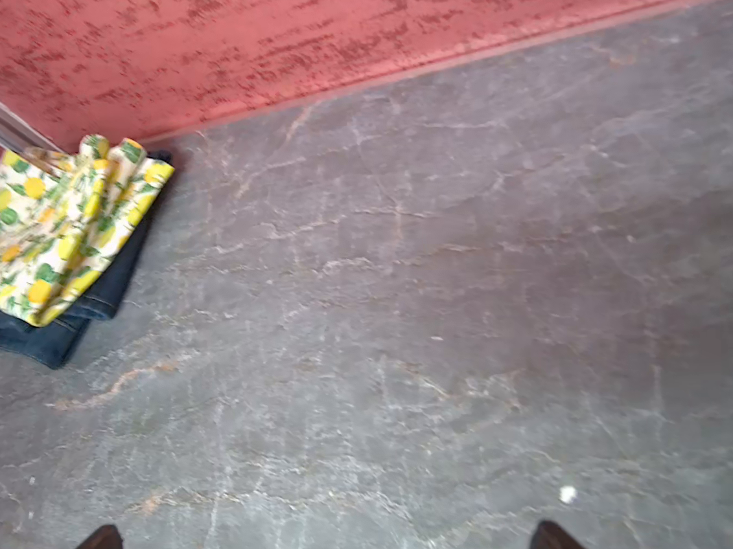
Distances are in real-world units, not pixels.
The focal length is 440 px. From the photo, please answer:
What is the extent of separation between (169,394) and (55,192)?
0.285 m

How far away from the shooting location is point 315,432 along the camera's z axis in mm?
272

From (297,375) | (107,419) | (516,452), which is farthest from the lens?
(107,419)

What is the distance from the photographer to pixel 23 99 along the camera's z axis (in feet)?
1.784

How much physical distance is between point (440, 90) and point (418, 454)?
25.6 centimetres

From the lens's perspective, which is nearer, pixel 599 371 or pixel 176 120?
pixel 599 371

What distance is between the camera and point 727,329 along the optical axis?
0.218 m

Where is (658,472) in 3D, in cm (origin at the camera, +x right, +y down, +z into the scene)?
(12.7, 8.2, 20.3)

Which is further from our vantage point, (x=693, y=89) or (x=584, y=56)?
(x=584, y=56)

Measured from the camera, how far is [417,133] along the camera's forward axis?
0.348 meters

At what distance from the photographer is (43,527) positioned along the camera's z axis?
1.068ft

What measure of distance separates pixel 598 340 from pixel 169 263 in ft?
1.161

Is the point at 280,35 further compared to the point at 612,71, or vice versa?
the point at 280,35

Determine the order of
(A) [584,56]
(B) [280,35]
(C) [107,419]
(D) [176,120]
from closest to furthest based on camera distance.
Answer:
1. (A) [584,56]
2. (C) [107,419]
3. (B) [280,35]
4. (D) [176,120]

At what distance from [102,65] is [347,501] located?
49.5 centimetres

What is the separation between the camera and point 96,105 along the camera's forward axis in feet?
1.742

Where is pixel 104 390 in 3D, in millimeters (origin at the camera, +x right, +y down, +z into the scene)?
(-238, 98, 367)

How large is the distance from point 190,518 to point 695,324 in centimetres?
31.0

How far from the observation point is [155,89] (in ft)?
1.599

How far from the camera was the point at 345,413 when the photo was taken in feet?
0.886

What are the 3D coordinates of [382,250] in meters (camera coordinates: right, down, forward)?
(0.009, -0.015, 0.314)

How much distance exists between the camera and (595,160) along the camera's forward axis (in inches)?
11.06

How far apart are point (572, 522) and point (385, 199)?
8.58 inches
